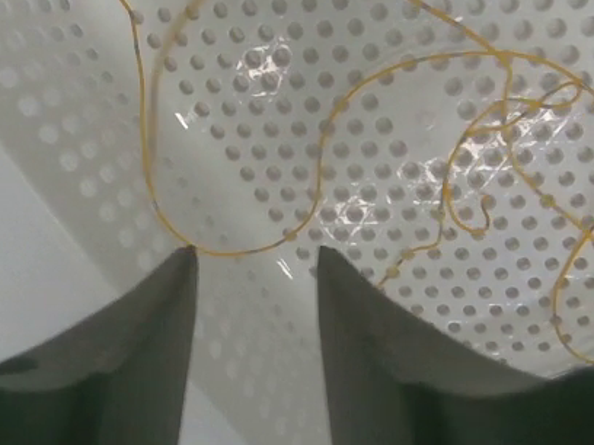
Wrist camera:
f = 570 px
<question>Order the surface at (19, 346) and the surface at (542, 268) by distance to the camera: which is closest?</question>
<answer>The surface at (542, 268).</answer>
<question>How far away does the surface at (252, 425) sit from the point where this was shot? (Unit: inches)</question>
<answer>Roughly 9 in.</answer>
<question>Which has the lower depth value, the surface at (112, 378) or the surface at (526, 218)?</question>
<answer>The surface at (112, 378).</answer>
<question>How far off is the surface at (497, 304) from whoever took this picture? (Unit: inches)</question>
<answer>Roughly 11 in.</answer>
